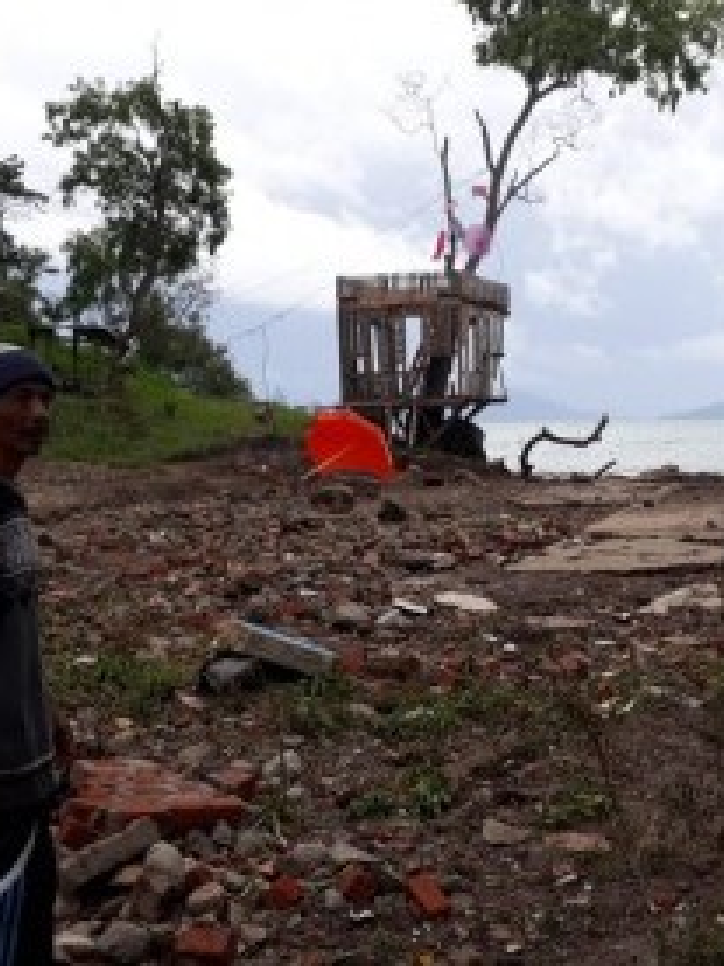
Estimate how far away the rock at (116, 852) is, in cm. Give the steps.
Edge pixels: (60, 880), (159, 828)
True size ~ 32.1 cm
Size in pixels = sqrt((159 - 60)**2 + (880 - 828)**2) = 112 px
Focal length ~ 1420 px
Distance = focal length * true size / size in pixels = 1420 * 32.1 / 112 = 407.0 cm
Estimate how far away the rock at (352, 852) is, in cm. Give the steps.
Edge pixels: (330, 858), (374, 856)
True size ~ 13.5 cm
Size in pixels = sqrt((374 - 330)**2 + (858 - 856)**2) = 44 px
Distance = focal length * true size / size in pixels = 1420 * 13.5 / 44 = 435.7 cm
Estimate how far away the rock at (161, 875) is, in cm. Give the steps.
Edge pixels: (171, 843), (151, 919)
True size ~ 21.8 cm
Size in pixels = sqrt((171 - 151)**2 + (919 - 843)**2) = 79 px
Distance = focal length * true size / size in pixels = 1420 * 21.8 / 79 = 391.8 cm
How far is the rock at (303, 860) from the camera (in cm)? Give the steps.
Edge pixels: (282, 858), (329, 858)
True size ~ 14.1 cm
Size in pixels = 329 - 282 = 47 px
Distance = focal length * true size / size in pixels = 1420 * 14.1 / 47 = 426.0 cm
